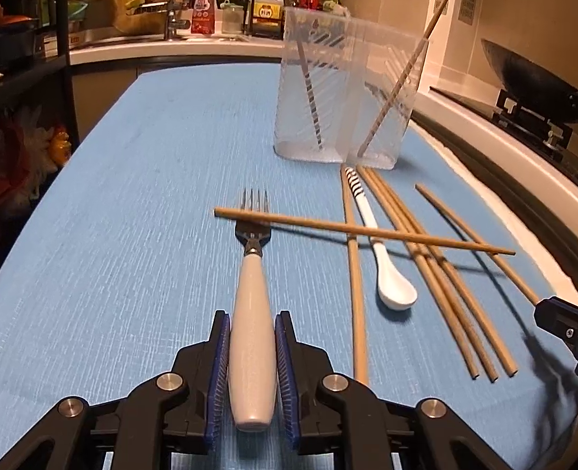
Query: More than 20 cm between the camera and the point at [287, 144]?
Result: Yes.
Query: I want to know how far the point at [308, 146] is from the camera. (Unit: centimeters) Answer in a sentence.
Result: The point at [308, 146] lies at roughly 32.9 cm from the camera.
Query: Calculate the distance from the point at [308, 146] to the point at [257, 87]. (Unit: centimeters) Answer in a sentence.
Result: Measured point to point, the point at [308, 146] and the point at [257, 87] are 29.8 cm apart.
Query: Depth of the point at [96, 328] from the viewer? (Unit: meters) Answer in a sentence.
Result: Along the camera's viewing axis, the point at [96, 328] is 0.142 m out.
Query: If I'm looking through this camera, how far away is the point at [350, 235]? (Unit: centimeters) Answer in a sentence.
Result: The range from the camera to the point at [350, 235] is 23.5 cm.
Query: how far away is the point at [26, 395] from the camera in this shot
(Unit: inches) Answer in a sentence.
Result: The estimated depth of the point at [26, 395] from the camera is 4.0 in.
